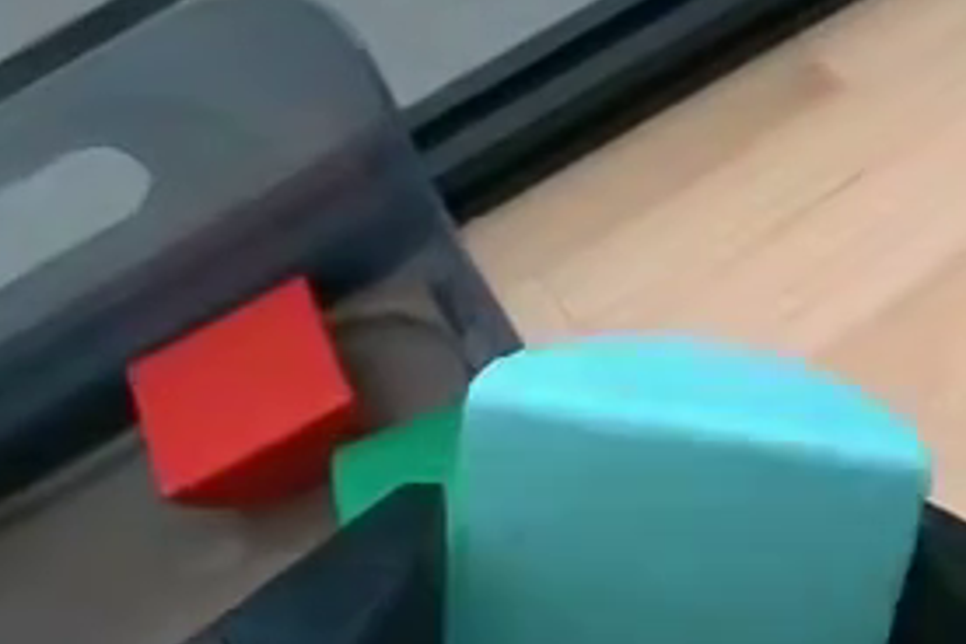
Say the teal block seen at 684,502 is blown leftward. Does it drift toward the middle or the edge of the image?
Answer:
the middle
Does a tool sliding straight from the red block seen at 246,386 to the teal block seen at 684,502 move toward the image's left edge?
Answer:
no
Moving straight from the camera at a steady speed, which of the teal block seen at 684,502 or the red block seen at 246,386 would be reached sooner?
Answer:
the teal block
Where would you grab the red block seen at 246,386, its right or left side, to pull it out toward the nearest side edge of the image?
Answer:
left
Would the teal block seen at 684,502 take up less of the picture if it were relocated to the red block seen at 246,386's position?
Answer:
yes
